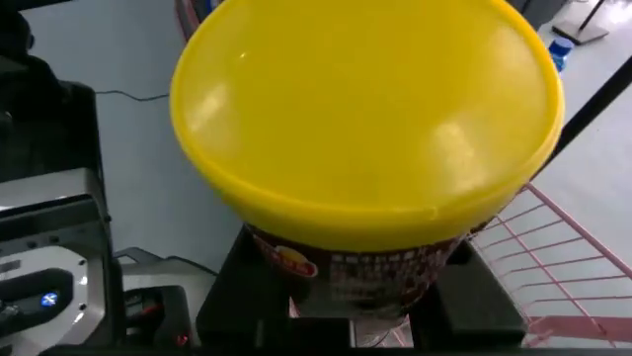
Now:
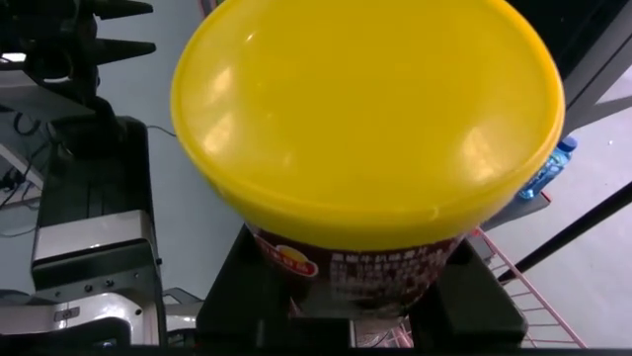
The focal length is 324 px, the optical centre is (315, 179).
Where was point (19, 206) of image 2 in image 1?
out of view
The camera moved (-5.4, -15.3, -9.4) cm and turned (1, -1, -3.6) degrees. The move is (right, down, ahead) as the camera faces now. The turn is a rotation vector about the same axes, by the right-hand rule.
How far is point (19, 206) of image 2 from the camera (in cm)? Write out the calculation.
In image 1: out of view, so can't triangulate
Depth by eye ≈ 144.8 cm
